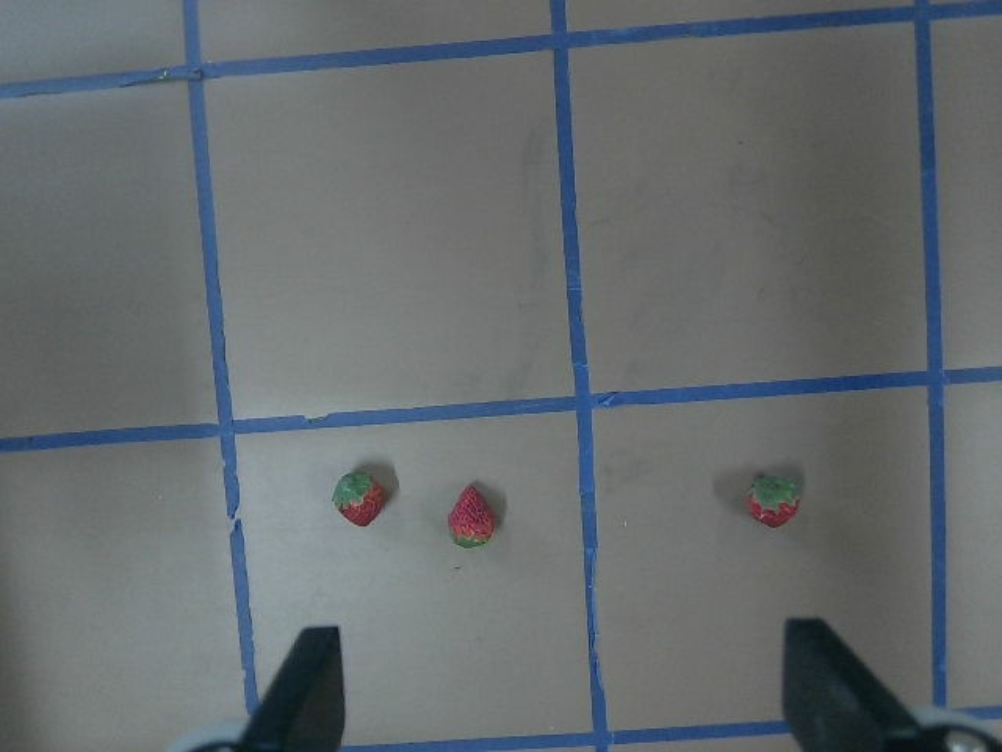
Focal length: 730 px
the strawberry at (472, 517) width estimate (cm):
3.0
